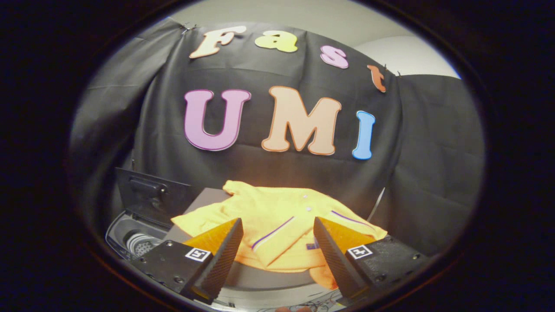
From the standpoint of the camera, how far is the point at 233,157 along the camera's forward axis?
0.560m

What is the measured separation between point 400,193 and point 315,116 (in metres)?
0.762

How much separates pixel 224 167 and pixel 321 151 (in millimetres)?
421

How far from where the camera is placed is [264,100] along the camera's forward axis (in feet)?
1.703

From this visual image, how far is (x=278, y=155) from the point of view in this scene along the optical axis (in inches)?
23.02

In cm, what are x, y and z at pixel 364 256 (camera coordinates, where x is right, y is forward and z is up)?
(4.9, 5.5, -6.5)

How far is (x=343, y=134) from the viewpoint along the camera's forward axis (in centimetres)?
60.7

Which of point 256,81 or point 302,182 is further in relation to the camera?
point 302,182

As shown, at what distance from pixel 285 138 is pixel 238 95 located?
0.909 ft

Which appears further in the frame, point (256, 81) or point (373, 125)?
point (373, 125)

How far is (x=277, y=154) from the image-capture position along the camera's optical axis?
583 millimetres

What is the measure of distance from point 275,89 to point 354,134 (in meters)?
0.437

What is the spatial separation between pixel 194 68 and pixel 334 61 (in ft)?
2.327

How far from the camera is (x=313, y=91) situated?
0.540 m

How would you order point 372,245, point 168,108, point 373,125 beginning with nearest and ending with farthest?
point 372,245 < point 168,108 < point 373,125

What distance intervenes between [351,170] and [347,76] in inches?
22.69

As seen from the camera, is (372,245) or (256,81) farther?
(256,81)

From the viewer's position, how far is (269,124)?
21.49 inches

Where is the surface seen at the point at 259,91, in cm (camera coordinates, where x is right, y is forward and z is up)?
(-9.0, 50.7, 32.8)

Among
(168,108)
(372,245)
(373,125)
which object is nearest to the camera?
(372,245)

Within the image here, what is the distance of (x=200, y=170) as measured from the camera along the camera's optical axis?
21.53 inches

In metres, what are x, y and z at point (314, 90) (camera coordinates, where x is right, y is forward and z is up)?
(0.146, 0.539, 0.359)

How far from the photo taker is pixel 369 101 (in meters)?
0.596
